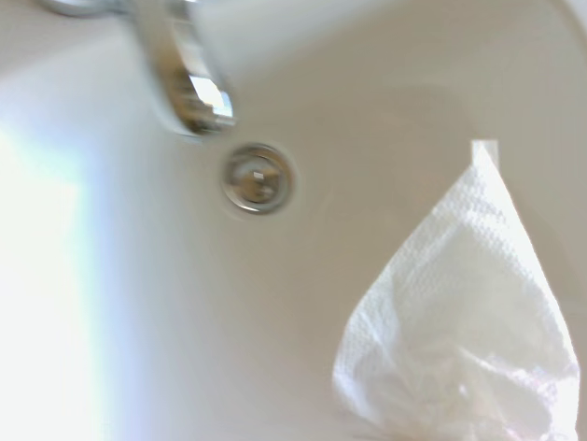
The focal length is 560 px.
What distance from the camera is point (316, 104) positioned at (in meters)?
0.432

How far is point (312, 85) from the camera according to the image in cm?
43.3

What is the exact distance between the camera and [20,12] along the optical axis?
37.8 centimetres

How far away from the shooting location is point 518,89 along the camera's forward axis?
1.425ft

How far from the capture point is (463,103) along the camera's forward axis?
1.424 feet

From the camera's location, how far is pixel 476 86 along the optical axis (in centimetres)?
43.4

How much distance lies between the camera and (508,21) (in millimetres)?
439

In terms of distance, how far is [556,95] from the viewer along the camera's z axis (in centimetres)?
43.4

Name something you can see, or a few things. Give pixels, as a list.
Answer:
- tissue [466,325]
- drain [258,177]
